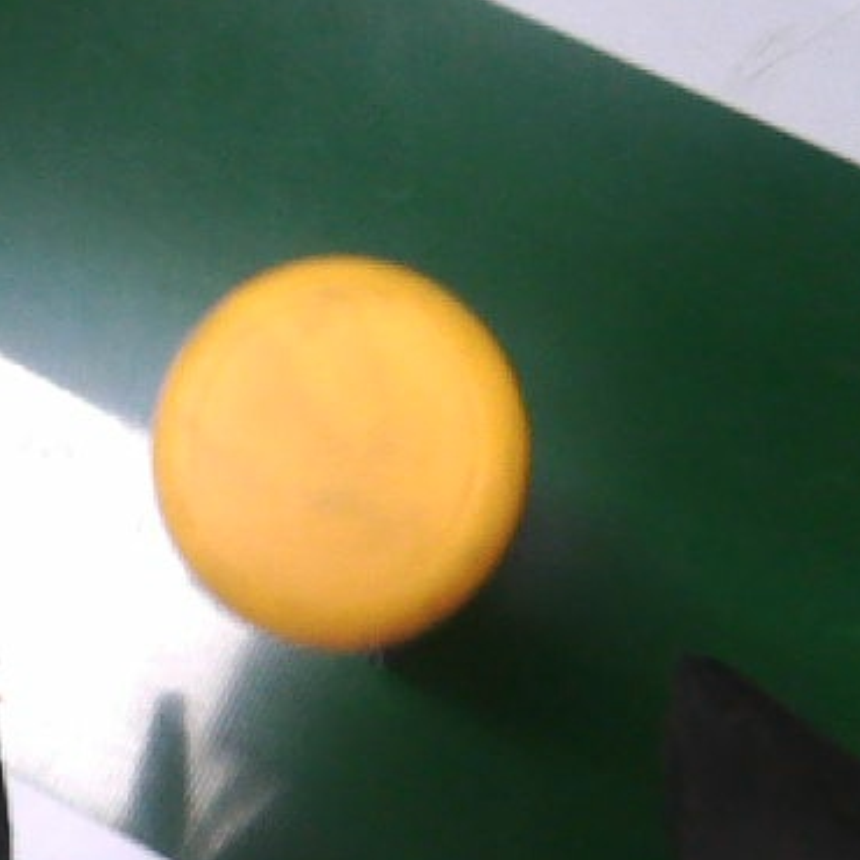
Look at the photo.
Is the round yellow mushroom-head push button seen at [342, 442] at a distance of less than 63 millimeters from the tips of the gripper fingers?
yes
